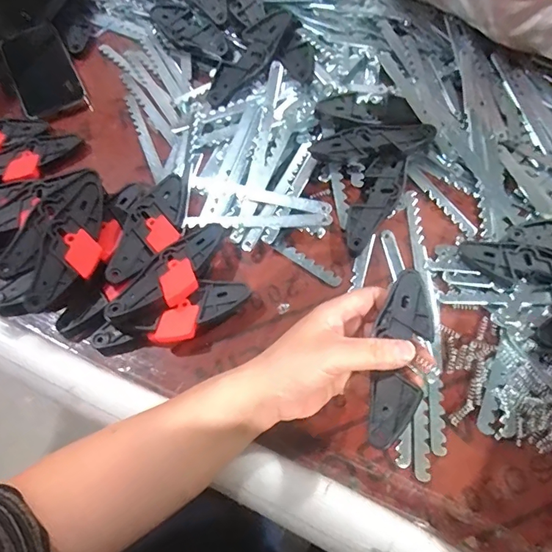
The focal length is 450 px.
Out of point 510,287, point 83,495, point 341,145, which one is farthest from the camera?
point 341,145

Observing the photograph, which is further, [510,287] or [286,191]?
[286,191]

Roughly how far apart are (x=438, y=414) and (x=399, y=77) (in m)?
0.365

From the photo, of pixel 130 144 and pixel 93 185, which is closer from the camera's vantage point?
pixel 93 185

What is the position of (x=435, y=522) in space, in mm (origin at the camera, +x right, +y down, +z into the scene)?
(122, 188, 341)

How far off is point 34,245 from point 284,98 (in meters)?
0.289

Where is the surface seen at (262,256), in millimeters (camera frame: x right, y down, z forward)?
(-13, -19, 434)

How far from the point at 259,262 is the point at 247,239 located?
2.5 centimetres

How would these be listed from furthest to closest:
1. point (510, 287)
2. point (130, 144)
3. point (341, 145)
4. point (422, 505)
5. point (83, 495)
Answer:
point (130, 144)
point (341, 145)
point (510, 287)
point (422, 505)
point (83, 495)

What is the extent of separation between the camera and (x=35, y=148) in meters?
0.486

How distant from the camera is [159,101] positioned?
0.524 metres

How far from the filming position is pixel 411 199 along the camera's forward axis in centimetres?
45.5

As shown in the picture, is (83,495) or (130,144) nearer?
(83,495)

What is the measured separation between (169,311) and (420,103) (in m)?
0.343

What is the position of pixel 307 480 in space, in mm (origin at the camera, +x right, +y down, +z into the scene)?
(25, 160, 348)

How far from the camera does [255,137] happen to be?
0.471 m

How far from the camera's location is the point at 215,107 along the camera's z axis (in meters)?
0.494

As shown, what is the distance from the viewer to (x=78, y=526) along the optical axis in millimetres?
307

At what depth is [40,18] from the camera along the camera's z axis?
57.1 centimetres

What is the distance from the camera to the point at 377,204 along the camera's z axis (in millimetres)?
436

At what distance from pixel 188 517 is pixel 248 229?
0.324 meters

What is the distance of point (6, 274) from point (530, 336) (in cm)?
45.9

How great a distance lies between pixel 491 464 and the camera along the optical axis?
1.158 feet
